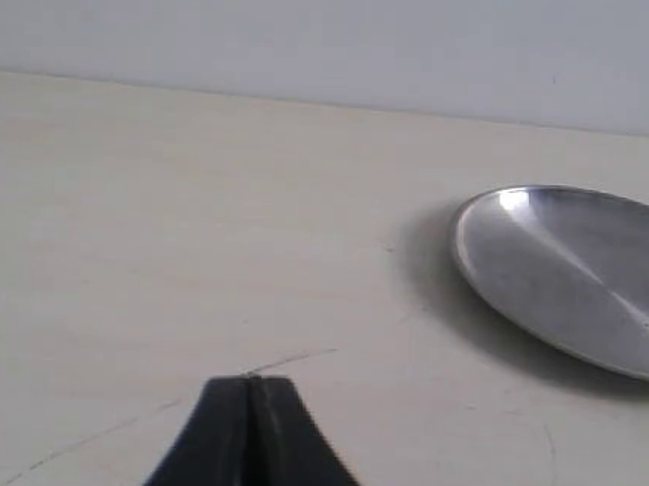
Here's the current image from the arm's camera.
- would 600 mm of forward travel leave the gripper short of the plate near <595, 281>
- nope
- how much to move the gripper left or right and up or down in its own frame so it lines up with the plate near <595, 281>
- right: 21.8 cm, down: 12.4 cm
